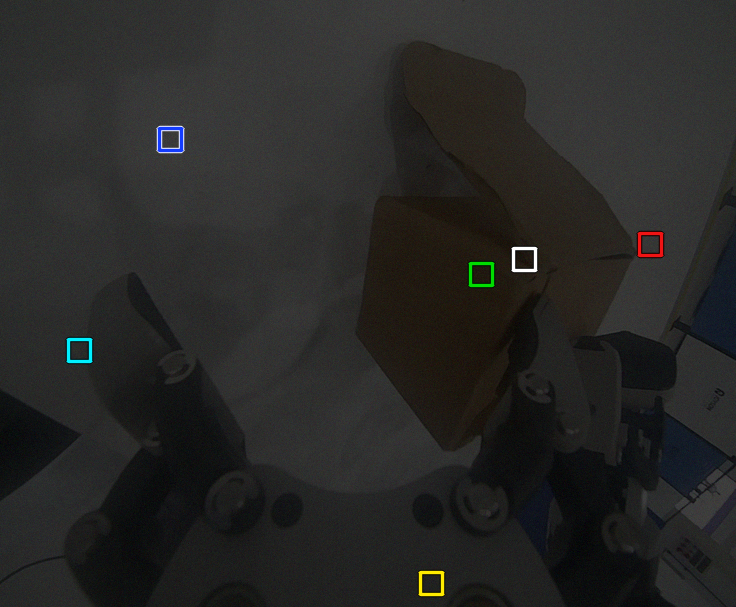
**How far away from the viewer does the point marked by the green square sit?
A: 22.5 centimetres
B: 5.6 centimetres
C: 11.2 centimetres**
C

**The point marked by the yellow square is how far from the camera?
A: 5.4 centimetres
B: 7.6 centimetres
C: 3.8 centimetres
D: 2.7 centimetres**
A

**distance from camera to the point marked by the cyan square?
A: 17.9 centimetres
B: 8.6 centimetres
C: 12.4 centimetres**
C

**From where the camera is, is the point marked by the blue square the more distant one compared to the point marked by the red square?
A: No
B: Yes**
A

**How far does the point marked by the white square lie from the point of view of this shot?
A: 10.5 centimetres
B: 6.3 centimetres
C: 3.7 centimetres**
A

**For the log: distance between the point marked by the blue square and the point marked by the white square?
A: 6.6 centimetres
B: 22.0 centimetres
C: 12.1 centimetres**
C

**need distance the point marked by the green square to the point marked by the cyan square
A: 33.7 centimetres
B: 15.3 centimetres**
B

